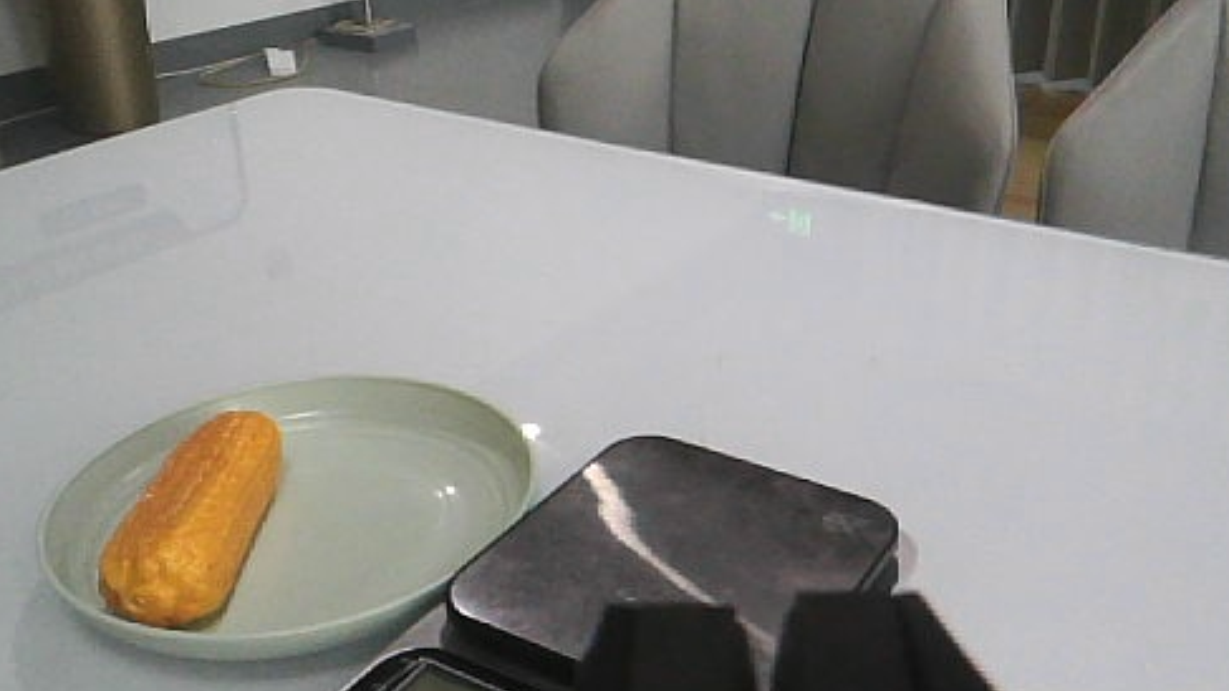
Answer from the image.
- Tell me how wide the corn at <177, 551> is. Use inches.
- around 1.8 in
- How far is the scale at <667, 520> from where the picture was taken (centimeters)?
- around 49.5 cm
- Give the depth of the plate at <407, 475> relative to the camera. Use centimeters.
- around 57.6 cm
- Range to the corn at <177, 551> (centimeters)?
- around 46.6 cm
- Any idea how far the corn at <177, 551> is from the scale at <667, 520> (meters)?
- around 0.183 m
